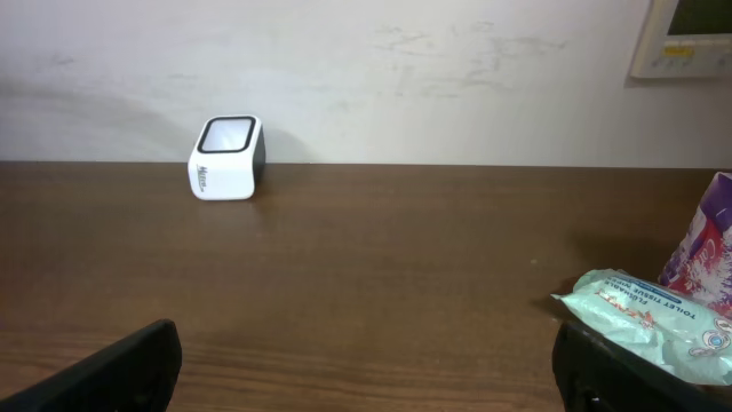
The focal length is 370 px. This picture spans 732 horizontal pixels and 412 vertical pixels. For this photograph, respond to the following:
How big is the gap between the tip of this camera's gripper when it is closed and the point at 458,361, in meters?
0.225

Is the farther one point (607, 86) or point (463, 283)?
point (607, 86)

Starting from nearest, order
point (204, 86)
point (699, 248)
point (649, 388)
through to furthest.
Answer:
point (649, 388) → point (699, 248) → point (204, 86)

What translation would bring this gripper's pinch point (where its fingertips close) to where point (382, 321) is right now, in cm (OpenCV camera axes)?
(1.8, 6.8, 23.3)

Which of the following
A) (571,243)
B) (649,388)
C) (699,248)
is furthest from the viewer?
(571,243)

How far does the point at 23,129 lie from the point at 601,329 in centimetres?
91.1

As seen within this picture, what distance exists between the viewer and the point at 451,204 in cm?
50.8

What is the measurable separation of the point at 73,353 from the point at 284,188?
0.321 metres

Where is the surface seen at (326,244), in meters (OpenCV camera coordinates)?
(-0.042, 0.046, 0.433)

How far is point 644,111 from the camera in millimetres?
555

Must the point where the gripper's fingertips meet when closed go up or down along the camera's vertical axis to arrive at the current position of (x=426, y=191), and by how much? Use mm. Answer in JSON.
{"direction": "up", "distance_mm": 54}

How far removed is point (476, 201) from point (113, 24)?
60.4 centimetres

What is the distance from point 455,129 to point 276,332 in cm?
42.2

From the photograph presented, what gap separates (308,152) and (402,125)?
16.5 cm

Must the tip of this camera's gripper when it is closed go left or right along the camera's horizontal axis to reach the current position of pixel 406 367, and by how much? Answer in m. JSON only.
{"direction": "right", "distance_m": 0.034}

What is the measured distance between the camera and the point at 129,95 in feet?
2.014

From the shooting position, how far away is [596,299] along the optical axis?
302 mm

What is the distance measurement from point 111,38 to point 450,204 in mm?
576

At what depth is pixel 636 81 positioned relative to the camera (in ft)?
1.758

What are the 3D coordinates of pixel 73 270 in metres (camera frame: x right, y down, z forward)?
(-0.315, 0.072, 0.400)

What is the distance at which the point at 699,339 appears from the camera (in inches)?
10.17

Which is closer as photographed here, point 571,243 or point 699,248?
point 699,248

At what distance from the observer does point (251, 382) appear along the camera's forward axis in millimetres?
277

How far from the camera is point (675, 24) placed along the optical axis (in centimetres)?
49.3

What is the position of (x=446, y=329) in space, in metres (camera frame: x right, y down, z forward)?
(0.072, 0.107, 0.318)

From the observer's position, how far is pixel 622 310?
29.4 cm

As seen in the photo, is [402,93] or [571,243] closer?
[571,243]
